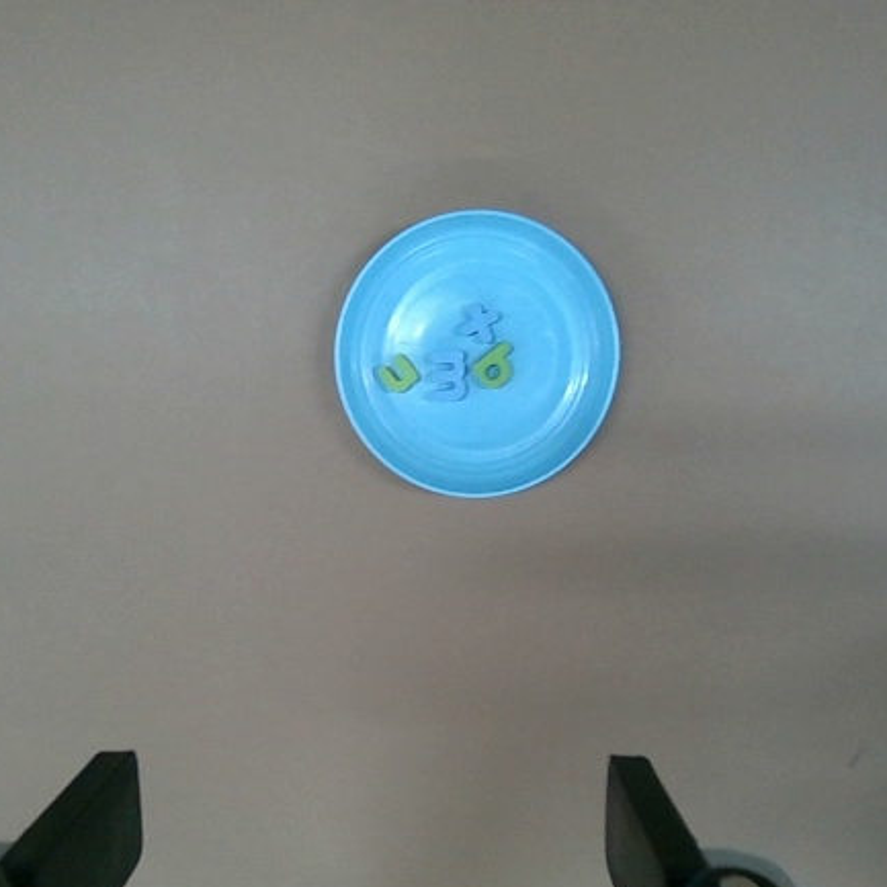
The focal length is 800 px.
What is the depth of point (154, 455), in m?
0.603
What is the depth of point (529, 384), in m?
0.579
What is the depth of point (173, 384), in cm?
59.2
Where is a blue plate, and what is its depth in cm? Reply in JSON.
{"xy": [560, 287], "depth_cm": 56.1}
